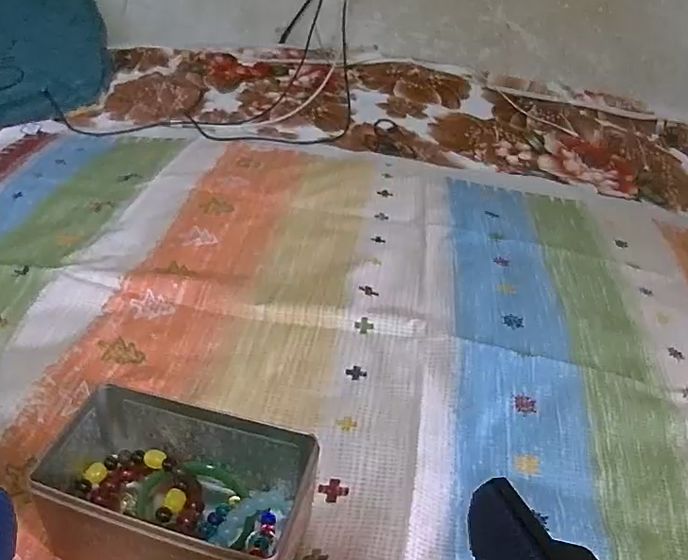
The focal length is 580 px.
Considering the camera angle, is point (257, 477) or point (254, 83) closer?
point (257, 477)

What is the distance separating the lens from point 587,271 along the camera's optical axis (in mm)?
644

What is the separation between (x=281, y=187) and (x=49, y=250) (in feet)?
0.97

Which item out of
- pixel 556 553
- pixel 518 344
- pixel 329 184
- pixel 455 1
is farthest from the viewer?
pixel 455 1

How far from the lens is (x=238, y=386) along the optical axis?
0.43 meters

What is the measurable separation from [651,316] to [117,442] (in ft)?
1.80

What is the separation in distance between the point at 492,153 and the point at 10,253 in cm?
72.2

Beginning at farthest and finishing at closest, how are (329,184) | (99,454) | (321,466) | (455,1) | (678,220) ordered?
(455,1) → (678,220) → (329,184) → (321,466) → (99,454)

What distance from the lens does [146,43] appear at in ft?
3.85

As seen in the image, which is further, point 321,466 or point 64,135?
point 64,135

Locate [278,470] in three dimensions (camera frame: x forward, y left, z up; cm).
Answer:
(32.7, 3.7, -11.1)

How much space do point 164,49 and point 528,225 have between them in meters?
0.85

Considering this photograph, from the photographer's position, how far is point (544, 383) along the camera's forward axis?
1.524 ft

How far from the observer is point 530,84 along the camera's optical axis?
3.487ft

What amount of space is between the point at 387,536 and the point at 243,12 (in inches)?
42.59

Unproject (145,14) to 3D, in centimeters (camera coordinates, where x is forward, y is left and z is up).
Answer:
(113.7, 41.4, 59.6)

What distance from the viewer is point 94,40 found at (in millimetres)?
1067

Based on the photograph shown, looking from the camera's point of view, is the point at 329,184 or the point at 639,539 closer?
the point at 639,539

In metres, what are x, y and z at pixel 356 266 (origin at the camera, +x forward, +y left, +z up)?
(0.588, -0.013, 0.014)

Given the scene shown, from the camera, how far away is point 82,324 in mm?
463

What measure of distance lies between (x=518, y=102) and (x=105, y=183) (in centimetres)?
73.6

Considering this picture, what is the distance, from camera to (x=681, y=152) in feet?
3.13

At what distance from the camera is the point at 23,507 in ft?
0.98
